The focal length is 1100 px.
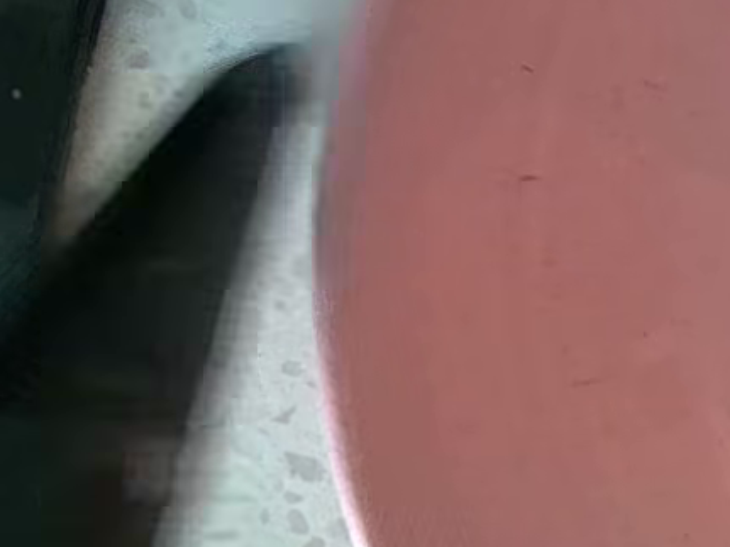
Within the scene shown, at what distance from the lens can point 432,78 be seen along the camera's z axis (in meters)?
0.11

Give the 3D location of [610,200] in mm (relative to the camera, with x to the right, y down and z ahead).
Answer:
(27, -8, 120)

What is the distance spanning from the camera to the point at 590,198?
11.9 cm

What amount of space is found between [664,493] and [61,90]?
0.08 m

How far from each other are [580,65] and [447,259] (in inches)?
0.99

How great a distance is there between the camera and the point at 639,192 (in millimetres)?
120

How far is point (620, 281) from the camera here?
12.2 cm

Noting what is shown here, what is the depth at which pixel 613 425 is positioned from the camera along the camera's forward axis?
125 millimetres

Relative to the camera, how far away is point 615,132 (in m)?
0.12

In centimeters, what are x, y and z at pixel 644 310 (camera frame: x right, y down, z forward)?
(3.2, 0.4, 12.3)

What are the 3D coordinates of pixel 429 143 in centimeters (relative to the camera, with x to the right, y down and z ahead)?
(0.7, -1.4, 11.4)

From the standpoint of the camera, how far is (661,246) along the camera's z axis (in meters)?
0.12

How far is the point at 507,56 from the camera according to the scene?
0.11 metres

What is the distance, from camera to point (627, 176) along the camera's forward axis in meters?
0.12
